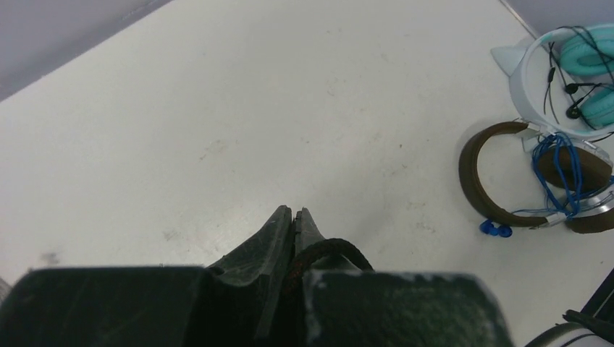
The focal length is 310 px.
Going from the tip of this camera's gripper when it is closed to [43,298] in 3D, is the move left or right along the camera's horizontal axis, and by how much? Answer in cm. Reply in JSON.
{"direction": "left", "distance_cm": 2.2}

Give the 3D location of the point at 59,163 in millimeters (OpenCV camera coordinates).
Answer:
(-297, -17, 374)

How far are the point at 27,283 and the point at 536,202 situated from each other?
1.830 feet

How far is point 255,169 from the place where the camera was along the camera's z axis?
40.7 centimetres

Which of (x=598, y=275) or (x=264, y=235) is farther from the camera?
(x=598, y=275)

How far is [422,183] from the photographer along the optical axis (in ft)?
1.43

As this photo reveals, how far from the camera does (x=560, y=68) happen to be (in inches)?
19.78

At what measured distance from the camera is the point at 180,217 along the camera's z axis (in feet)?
1.25

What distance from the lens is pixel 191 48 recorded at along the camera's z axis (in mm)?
425

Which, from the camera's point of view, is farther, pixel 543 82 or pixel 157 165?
pixel 543 82

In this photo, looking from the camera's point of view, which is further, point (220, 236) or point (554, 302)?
point (554, 302)

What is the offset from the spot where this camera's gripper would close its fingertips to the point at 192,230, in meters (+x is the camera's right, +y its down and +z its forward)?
(-0.132, 0.048, 0.233)

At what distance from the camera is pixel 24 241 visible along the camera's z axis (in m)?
0.35

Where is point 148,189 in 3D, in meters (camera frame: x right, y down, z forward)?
(-0.193, 0.015, 0.383)

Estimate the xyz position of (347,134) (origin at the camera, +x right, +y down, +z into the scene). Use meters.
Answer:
(0.058, -0.060, 0.433)

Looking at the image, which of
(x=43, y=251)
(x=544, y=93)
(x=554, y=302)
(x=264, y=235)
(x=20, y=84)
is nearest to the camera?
(x=264, y=235)

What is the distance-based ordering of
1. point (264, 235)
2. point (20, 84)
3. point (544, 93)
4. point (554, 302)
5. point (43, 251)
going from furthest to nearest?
point (544, 93), point (554, 302), point (20, 84), point (43, 251), point (264, 235)

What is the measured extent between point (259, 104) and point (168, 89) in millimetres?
120

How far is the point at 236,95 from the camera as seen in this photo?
1.384 ft

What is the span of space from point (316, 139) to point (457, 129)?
21.2 centimetres

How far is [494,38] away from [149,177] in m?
0.56

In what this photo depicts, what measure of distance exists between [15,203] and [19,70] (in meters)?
0.16

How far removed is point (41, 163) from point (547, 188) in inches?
26.53

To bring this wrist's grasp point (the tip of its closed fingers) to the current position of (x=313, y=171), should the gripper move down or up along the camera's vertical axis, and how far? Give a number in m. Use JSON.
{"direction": "up", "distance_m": 0.024}

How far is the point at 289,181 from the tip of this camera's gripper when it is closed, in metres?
0.26

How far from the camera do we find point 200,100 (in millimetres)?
414

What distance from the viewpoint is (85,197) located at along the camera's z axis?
37.1cm
